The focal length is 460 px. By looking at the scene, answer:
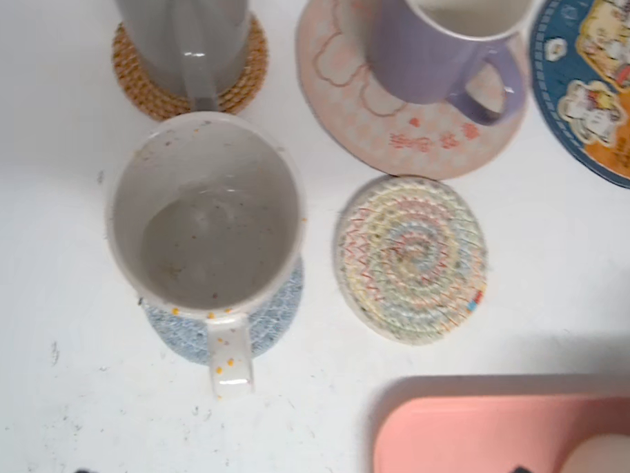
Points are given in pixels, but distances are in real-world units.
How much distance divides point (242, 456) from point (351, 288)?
0.12 meters

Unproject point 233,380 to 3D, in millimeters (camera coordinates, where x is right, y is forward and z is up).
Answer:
(-36, 201, -58)

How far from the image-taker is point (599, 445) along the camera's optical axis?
293 mm

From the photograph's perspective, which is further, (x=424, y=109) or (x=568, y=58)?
(x=568, y=58)

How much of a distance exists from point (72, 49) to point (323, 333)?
253 millimetres

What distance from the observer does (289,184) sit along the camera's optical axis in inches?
8.77

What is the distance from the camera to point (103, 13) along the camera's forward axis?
12.81 inches

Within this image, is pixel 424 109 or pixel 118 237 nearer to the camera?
pixel 118 237

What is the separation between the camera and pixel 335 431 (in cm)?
29.2

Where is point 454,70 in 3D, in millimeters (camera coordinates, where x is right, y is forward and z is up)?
(85, 286, 96)

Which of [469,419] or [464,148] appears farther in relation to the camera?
[464,148]

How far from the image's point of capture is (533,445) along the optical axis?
12.00 inches

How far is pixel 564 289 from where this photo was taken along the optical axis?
332mm

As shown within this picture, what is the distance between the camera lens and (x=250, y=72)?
32.6cm

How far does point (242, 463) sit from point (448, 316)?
156mm

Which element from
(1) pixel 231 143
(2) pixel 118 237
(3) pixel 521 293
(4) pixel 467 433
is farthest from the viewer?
(3) pixel 521 293

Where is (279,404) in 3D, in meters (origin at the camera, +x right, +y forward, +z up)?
(-0.023, 0.291, -0.098)

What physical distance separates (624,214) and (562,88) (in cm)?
9.9

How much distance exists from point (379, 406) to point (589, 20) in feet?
1.08

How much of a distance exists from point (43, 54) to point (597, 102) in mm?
410

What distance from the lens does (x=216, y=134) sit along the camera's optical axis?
0.23m

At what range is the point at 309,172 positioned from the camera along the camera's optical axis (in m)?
0.32

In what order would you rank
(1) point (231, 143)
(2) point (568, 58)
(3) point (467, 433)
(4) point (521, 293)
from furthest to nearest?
(2) point (568, 58)
(4) point (521, 293)
(3) point (467, 433)
(1) point (231, 143)
